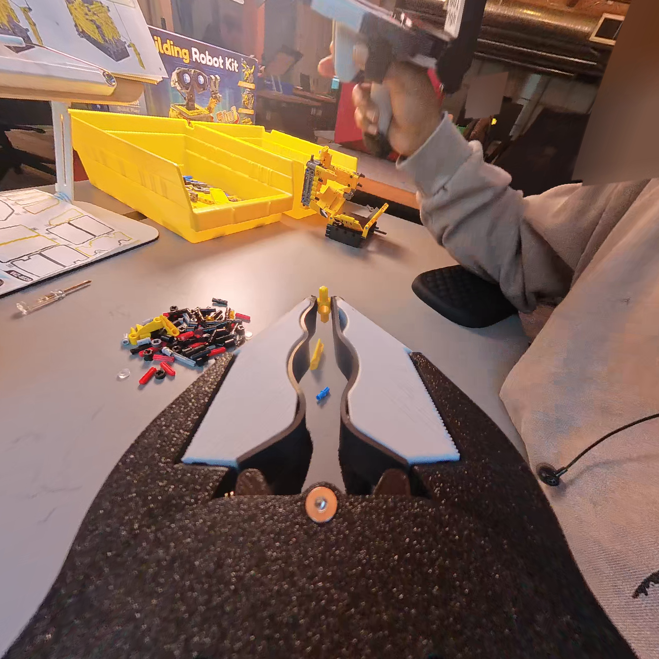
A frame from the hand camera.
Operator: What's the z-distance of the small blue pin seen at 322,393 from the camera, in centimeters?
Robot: approx. 23.8 cm
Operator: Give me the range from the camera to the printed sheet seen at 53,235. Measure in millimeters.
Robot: approx. 317 mm
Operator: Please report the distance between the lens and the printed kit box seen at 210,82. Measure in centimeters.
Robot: approx. 55.6 cm
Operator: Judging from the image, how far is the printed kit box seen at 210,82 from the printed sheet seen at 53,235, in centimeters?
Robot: approx. 46.3 cm
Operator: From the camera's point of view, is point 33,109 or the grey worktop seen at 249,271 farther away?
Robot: point 33,109
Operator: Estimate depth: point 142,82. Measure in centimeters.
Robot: approx. 33.4 cm
